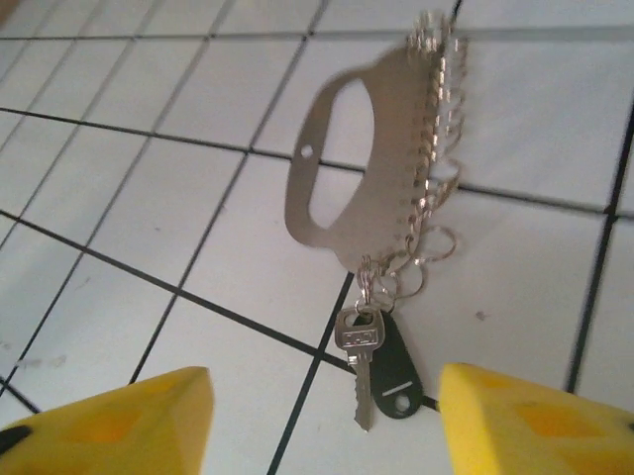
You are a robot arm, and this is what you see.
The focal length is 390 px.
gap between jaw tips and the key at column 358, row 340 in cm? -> about 9.0 cm
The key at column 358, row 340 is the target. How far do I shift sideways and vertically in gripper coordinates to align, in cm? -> right 1.7 cm, down 5.0 cm
